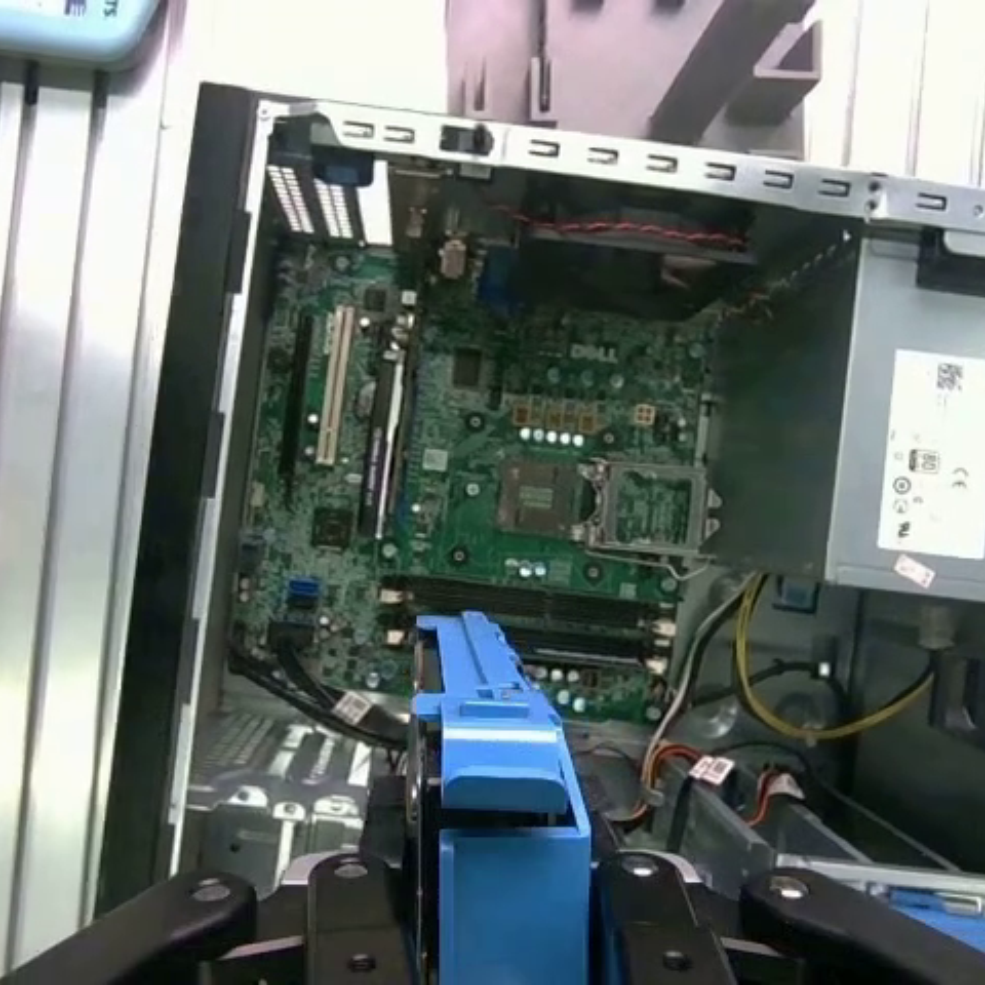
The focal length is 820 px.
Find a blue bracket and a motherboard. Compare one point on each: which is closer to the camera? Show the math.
Blue bracket: pixel (518, 850), depth ~ 11.6 cm
Motherboard: pixel (470, 450), depth ~ 45.2 cm
Depths: 11.6 < 45.2
Closer: blue bracket
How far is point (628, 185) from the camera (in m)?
0.30
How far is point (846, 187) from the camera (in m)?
0.30
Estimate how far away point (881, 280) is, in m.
0.32
